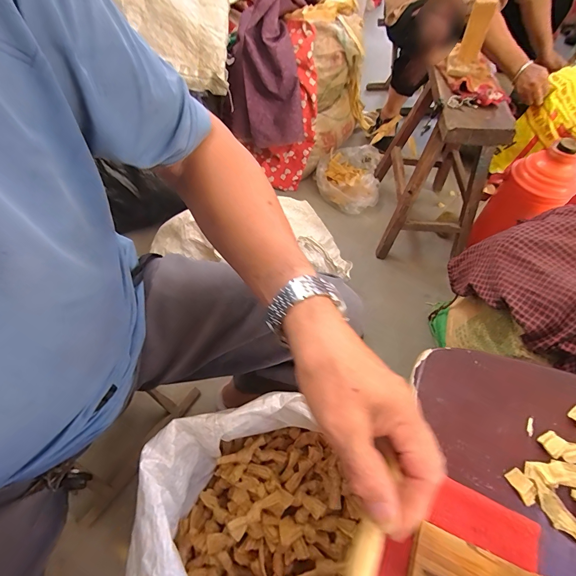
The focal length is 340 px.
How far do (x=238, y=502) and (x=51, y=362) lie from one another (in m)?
0.34

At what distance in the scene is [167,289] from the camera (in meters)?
0.43

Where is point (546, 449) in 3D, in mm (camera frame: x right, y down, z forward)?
(258, 161, 335)

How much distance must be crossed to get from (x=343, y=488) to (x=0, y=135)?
0.51 meters

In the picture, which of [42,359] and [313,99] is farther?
[313,99]

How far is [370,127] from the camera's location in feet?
4.56

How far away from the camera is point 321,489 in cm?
47.2

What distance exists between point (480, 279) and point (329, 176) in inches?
28.99

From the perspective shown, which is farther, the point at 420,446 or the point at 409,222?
the point at 409,222

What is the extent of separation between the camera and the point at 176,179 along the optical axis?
0.33m

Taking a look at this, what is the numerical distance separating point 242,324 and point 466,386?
0.885 feet

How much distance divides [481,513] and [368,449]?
7.08 inches

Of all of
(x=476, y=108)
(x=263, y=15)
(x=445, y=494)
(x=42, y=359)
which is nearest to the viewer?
(x=42, y=359)

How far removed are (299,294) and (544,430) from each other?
31.5cm

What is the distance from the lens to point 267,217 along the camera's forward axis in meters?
0.28

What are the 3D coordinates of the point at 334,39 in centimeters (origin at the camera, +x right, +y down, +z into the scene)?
(14.1, -74.2, 100.3)

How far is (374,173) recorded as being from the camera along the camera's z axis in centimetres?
120.0

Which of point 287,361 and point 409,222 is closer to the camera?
point 287,361

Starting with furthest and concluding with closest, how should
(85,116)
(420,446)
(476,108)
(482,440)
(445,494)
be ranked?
(476,108), (482,440), (445,494), (85,116), (420,446)

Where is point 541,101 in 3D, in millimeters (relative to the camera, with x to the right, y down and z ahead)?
(784, -577, 1040)

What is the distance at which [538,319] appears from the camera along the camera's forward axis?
0.53 meters

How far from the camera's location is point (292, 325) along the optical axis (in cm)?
23.7

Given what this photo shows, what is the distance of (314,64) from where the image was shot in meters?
0.98
